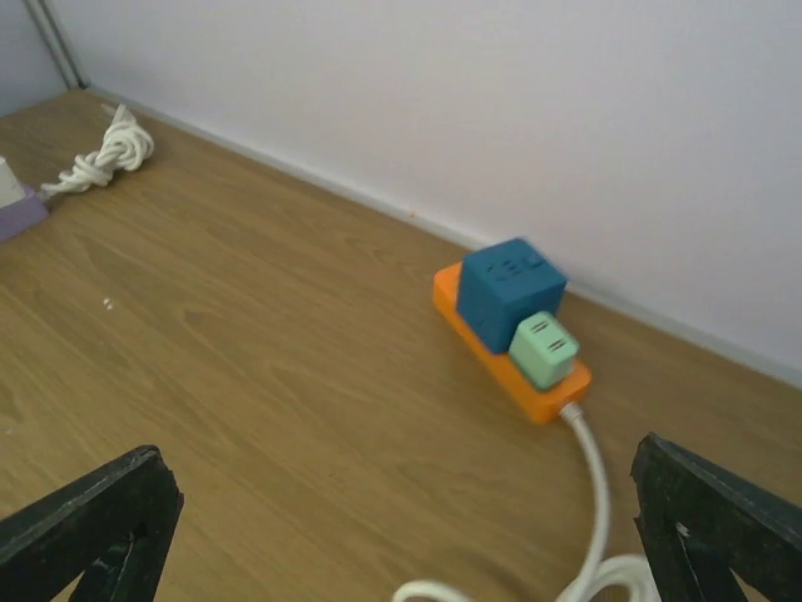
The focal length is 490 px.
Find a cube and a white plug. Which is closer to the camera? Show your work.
Cube: pixel (508, 281), depth ≈ 35.2 cm
White plug: pixel (13, 193), depth ≈ 51.1 cm
Compare the depths: 35.2 < 51.1
Closer to the camera: cube
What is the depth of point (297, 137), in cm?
60.5
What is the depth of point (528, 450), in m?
0.36
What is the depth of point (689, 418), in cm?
38.2
